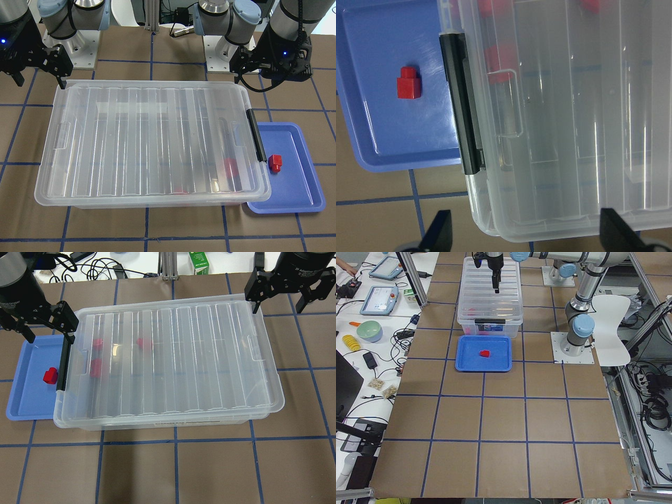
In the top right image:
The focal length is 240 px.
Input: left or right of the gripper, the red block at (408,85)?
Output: That's left.
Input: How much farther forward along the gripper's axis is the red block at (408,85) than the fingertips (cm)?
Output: 29.3 cm from the fingertips.
